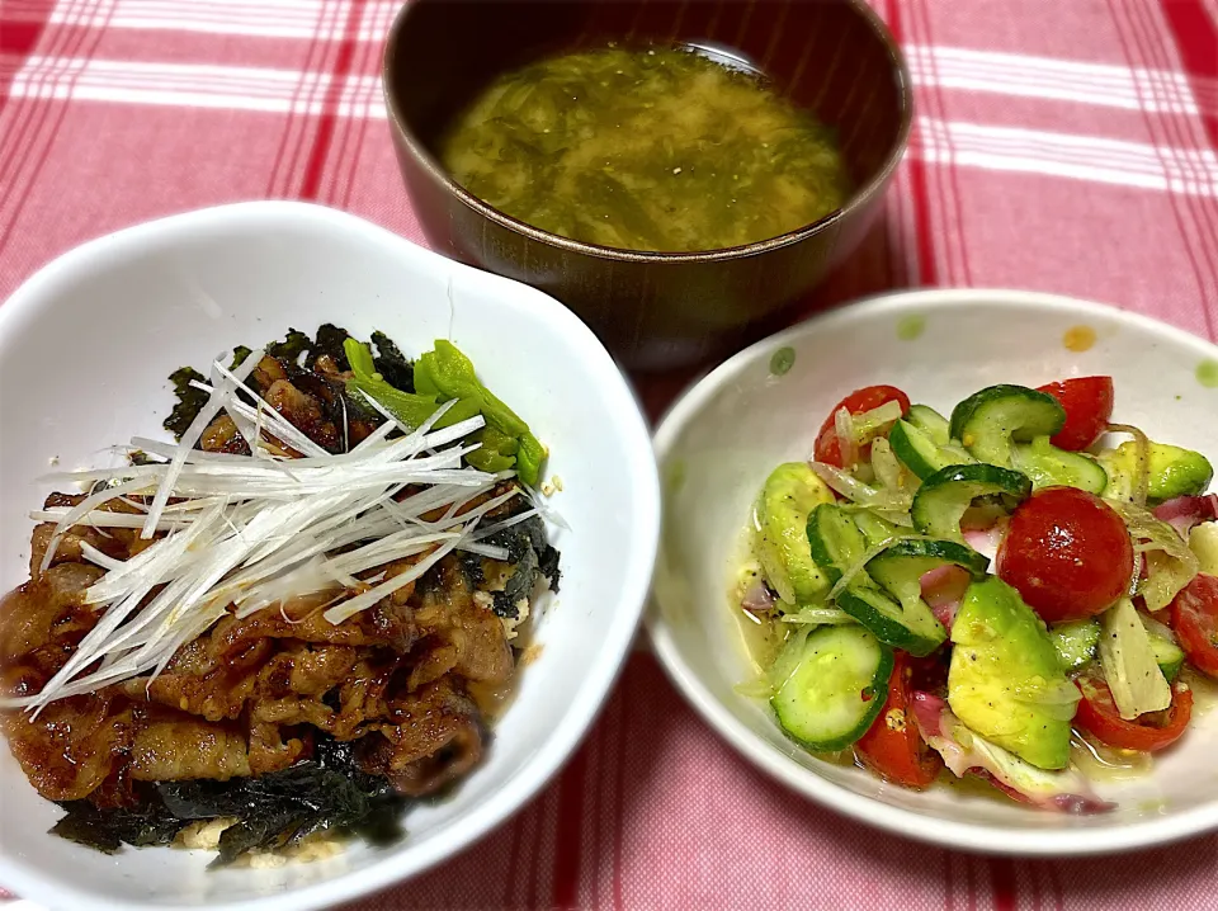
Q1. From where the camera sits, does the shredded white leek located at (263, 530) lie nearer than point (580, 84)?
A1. yep

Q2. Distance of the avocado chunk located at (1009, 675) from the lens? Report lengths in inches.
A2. 9.5 in, roughly.

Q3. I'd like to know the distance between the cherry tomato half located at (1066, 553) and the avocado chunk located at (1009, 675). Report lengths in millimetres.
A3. Just about 28 mm.

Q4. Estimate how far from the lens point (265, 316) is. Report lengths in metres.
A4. That's 0.269 m.

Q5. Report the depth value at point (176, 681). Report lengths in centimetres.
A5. It's 22.2 cm away.

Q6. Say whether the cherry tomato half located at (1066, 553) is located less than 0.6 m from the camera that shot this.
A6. yep

